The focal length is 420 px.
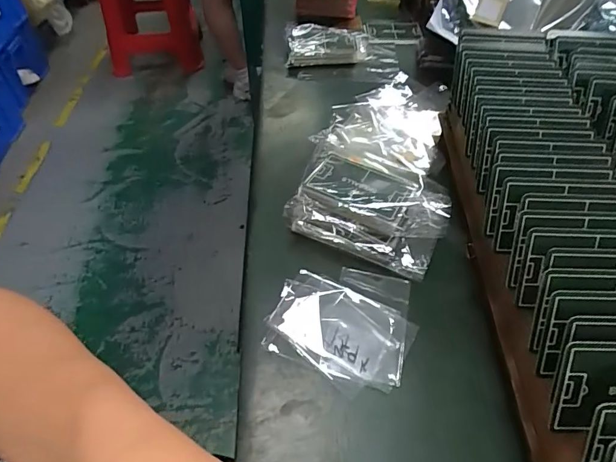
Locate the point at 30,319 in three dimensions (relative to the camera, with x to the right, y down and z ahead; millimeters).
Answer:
(-176, 56, 279)

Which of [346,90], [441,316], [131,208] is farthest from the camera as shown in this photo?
[131,208]

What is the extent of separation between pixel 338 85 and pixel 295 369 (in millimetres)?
367

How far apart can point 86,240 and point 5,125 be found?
624 mm

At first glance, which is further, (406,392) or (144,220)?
(144,220)

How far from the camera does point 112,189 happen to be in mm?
1507

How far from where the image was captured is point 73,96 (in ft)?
5.954

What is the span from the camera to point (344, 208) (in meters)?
0.344

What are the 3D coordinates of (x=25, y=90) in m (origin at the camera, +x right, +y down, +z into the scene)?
(-1.140, -0.570, 1.734)

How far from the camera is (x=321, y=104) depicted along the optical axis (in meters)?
0.503

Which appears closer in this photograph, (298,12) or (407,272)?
(407,272)

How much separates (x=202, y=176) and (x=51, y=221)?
49.9 centimetres

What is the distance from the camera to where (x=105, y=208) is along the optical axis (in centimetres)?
139.6

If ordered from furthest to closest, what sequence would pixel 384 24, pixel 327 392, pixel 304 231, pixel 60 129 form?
pixel 60 129 > pixel 384 24 > pixel 304 231 > pixel 327 392

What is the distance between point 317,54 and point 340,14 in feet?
0.418

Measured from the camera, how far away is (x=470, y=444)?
0.916 feet

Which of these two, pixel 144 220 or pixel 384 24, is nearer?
pixel 384 24

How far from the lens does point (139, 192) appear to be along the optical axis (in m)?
1.497

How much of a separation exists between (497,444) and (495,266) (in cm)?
12.4

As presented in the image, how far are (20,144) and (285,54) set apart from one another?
1.453 meters

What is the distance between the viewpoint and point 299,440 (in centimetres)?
28.2

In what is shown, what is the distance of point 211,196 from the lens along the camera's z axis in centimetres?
147.0

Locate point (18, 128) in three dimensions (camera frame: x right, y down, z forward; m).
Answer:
(-1.067, -0.381, 1.593)
